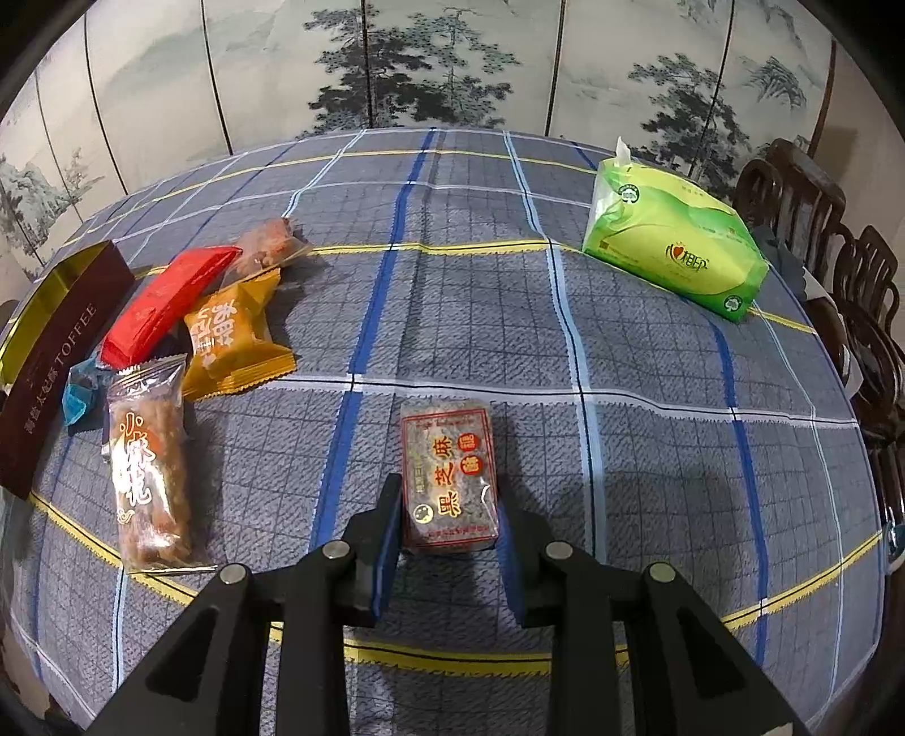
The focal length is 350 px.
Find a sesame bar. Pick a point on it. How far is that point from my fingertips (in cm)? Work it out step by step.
Where the fingertips would meet: at (448, 487), depth ≈ 12.9 cm
Sesame bar: at (449, 475), depth ≈ 11.0 cm
Ahead = object depth − fingertip depth = 11.0 − 12.9 = -1.9 cm
Right of the fingertips ≈ 0.0 cm
Down from the fingertips ≈ -1.0 cm
Total distance = √(ahead² + right² + down²) = √((-1.9)² + 0.0² + (-1.0)²) = 2.1 cm
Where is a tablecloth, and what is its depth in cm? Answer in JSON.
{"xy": [650, 465], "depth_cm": 13.2}
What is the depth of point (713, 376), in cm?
15.5
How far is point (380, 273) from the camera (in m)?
0.196
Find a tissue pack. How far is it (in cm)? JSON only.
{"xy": [672, 249], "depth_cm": 17.2}
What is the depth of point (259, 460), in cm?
13.2
